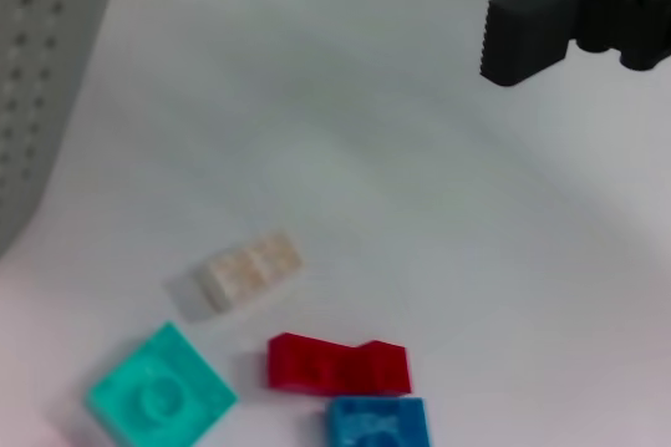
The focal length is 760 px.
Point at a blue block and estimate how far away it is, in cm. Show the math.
Pixel: (379, 423)
Endpoints: (325, 422), (426, 422)
Span in the image = 426 − 325 = 101 px
Actual span ≈ 3.4 cm
Depth = focal length × actual span ÷ span in the image = 760 × 3.4 ÷ 101 = 25.6 cm
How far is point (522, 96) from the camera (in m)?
0.366
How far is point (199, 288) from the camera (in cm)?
25.2
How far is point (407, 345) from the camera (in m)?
0.271
